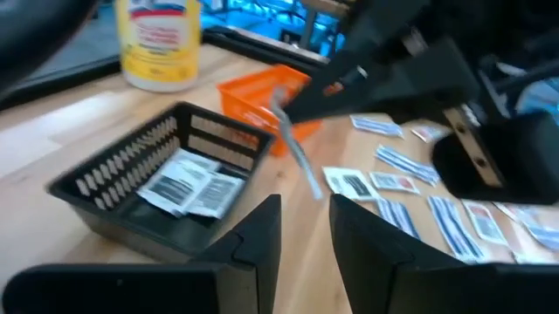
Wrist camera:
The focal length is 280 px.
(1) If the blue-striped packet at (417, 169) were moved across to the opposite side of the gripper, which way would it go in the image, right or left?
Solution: left
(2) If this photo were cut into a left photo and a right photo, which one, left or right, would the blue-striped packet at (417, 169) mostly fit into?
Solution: right
